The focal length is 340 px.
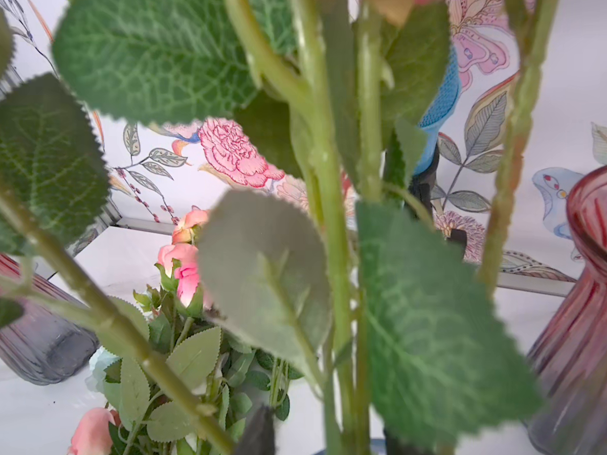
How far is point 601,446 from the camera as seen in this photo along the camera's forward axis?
0.218 meters

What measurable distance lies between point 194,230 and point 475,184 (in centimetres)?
35.9

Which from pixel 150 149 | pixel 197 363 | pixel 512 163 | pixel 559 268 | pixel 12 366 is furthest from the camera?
pixel 150 149

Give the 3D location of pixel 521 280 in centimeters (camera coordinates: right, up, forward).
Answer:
(26.6, -6.0, 39.8)

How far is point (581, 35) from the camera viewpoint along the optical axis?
252 millimetres

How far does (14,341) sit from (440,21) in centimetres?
54.7

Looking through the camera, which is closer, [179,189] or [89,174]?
[89,174]

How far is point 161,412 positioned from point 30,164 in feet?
0.969

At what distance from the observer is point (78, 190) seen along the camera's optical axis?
0.088 meters

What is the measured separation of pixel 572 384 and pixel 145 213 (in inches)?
29.30

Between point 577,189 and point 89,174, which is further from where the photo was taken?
point 577,189

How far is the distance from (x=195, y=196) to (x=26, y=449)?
380 mm

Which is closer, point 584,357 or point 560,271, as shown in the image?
point 584,357

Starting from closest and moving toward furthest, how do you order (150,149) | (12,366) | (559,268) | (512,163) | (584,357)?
(512,163)
(584,357)
(559,268)
(12,366)
(150,149)

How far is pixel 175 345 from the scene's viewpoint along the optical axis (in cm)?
35.5

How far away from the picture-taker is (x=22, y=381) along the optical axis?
501 mm

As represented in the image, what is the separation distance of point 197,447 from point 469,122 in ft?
1.259

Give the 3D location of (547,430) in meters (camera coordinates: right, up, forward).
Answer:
(0.192, -0.149, 0.253)

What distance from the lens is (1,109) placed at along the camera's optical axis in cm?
8.7

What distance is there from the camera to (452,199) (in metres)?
0.389

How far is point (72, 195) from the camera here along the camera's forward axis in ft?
0.287

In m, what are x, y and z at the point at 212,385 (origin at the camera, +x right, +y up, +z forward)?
(-0.089, -0.146, 0.344)

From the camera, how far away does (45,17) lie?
20.20 inches
